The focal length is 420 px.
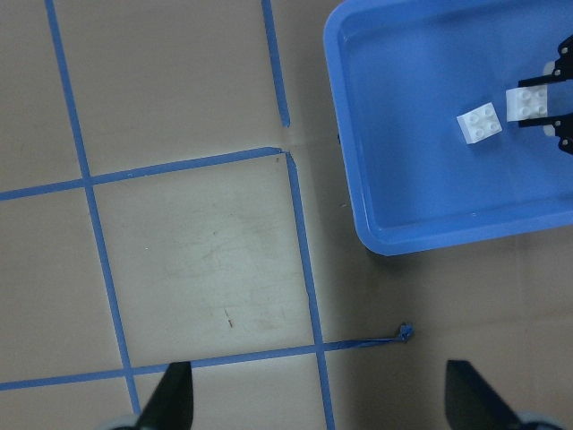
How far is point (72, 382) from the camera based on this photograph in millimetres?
525

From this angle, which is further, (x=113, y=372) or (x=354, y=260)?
(x=113, y=372)

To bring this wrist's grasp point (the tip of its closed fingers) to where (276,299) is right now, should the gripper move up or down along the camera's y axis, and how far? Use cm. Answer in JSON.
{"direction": "down", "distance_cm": 4.1}

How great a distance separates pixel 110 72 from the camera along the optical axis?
0.469m

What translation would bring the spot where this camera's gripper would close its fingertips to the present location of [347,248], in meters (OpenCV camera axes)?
(0.056, -0.021, 0.320)

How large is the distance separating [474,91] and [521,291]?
0.231 meters

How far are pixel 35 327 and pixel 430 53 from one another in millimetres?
567

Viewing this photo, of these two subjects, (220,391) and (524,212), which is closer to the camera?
(524,212)

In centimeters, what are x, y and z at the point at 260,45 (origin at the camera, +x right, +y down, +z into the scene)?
(-3.2, -18.8, 45.6)

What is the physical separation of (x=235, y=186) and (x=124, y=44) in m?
0.201

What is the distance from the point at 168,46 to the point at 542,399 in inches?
23.43

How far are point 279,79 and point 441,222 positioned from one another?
0.790ft

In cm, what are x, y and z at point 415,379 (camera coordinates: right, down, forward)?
(15.2, 19.4, 49.6)

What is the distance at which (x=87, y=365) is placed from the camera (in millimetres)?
520

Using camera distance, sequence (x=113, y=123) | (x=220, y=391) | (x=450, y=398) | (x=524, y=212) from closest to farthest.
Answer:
(x=450, y=398) < (x=524, y=212) < (x=113, y=123) < (x=220, y=391)

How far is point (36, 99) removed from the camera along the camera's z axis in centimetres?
47.9

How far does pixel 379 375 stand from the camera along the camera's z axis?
1.635ft

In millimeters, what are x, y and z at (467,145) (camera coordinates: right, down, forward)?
(196, -78, 454)

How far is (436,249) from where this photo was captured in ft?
1.553

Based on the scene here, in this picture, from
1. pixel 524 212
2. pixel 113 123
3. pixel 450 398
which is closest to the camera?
pixel 450 398

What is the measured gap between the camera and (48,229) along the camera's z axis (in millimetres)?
499

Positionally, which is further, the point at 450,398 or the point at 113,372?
the point at 113,372

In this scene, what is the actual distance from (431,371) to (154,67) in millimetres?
476

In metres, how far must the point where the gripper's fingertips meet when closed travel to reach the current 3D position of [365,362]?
0.365

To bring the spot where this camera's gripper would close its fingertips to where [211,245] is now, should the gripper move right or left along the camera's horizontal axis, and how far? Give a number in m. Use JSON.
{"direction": "left", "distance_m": 0.103}

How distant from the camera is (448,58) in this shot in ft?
1.453

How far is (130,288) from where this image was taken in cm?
50.3
